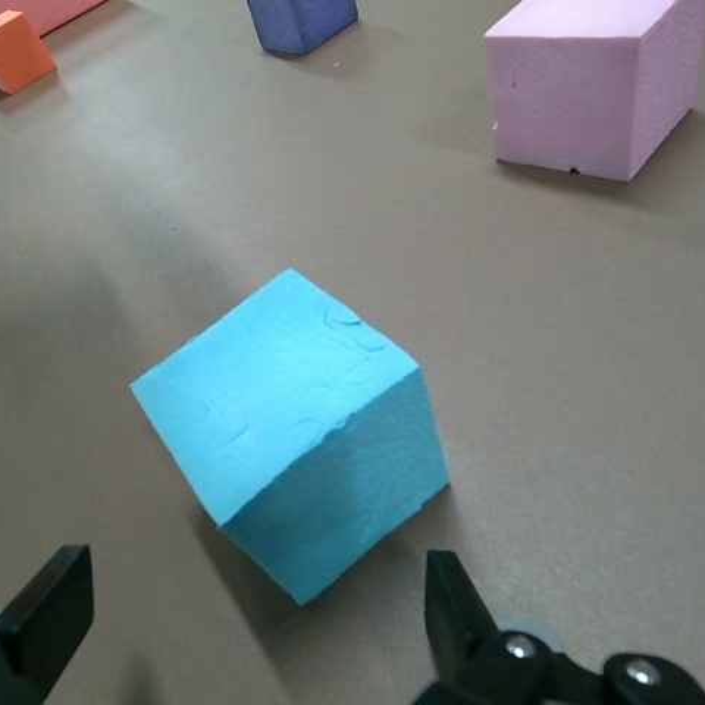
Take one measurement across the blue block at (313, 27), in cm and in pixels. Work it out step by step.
Actual size ≈ 7.3 cm
Edge pixels: (256, 27), (345, 27)
Size in pixels = 345 − 256 = 89 px
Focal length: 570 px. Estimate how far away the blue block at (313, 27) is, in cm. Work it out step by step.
Distance from the camera = focal length × actual size ÷ size in pixels = 570 × 7.3 ÷ 89 = 46.8 cm
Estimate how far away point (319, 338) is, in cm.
15.6
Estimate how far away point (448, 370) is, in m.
0.209
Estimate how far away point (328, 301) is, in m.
0.164
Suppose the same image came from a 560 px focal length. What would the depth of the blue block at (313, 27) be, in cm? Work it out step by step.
Distance from the camera = focal length × actual size ÷ size in pixels = 560 × 7.3 ÷ 89 = 45.9 cm
